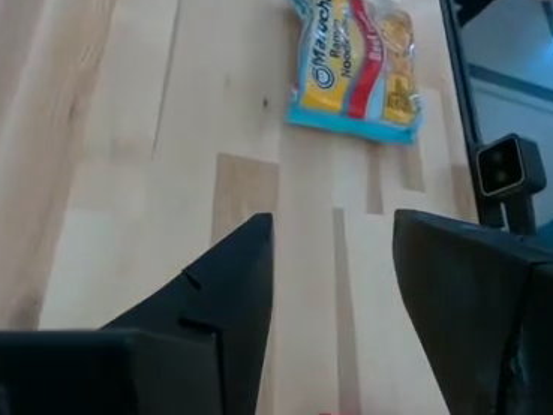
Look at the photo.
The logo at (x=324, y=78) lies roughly 270 mm from the fingertips.
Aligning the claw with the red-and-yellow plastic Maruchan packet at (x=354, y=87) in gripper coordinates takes 41 mm to the right and 27 mm down.
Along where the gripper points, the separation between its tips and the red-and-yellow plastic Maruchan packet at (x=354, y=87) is 274 mm.
